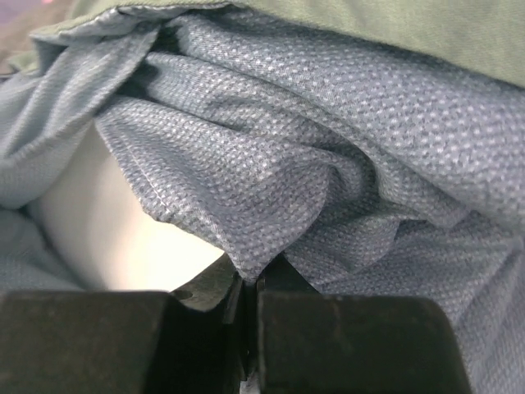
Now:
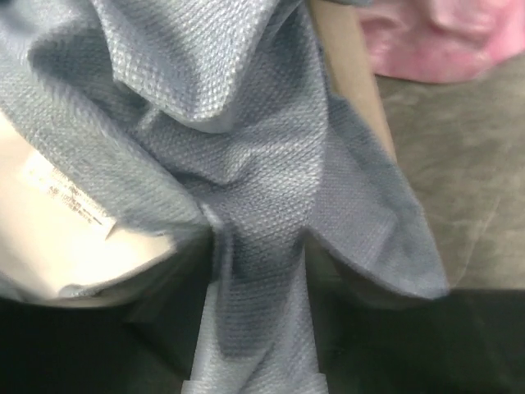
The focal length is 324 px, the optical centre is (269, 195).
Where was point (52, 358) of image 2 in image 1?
on the gripper
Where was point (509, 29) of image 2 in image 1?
out of view
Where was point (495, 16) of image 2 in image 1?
out of view
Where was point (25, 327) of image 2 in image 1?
on the gripper
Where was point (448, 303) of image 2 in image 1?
on the gripper
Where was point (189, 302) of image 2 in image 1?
on the gripper
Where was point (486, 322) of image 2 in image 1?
on the gripper
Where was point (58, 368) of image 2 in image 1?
on the gripper
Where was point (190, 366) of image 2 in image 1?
on the gripper
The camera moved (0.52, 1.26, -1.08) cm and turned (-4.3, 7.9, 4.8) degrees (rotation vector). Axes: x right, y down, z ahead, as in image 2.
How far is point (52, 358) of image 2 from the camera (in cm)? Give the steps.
Match in image 1: it moves with the camera, so can't triangulate
Depth ≈ 4.5 cm
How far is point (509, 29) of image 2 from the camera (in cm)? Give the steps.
Match in image 1: out of view, so can't triangulate
Depth ≈ 24.6 cm
